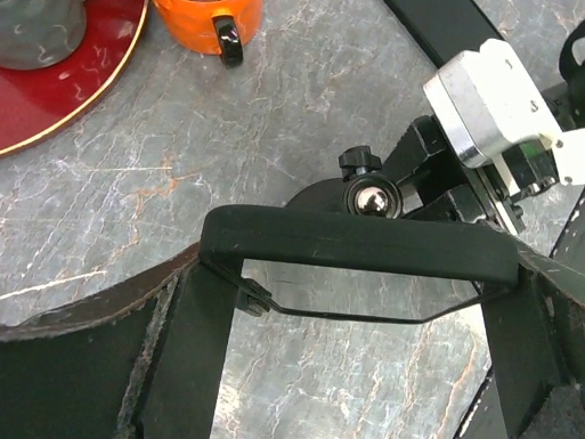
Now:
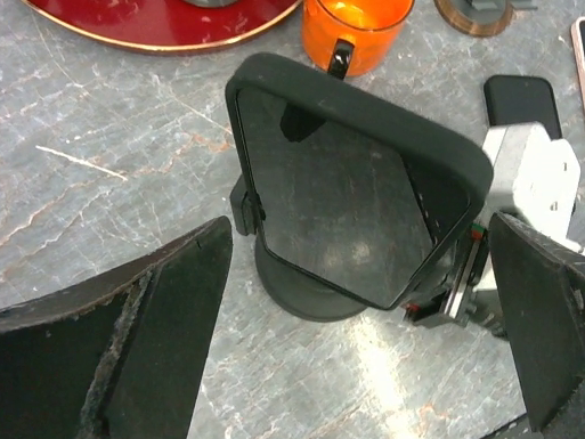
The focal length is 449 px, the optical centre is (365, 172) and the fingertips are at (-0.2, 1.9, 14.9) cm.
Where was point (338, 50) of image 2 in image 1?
[220, 30]
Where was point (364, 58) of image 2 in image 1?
[246, 21]
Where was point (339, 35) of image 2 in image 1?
[211, 15]
